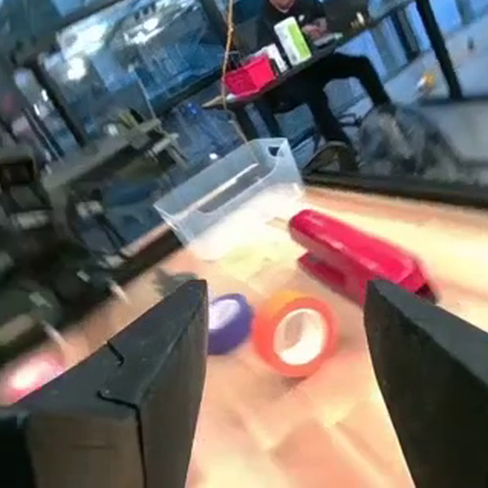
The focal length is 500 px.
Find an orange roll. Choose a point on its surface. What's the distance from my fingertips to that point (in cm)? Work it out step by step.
Where the fingertips would meet: pixel (292, 299), depth ~ 10.9 cm
Orange roll: pixel (296, 322), depth ~ 36.8 cm
Forward = object depth - fingertip depth = 36.8 - 10.9 = 25.9 cm
Right of the fingertips ~ 2.8 cm
Down from the fingertips ~ 6.1 cm
Distance = sqrt(forward**2 + right**2 + down**2) = sqrt(25.9**2 + 2.8**2 + 6.1**2) = 26.8 cm
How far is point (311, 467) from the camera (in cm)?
30.4
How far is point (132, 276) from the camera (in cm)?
76.2
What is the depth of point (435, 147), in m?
2.058
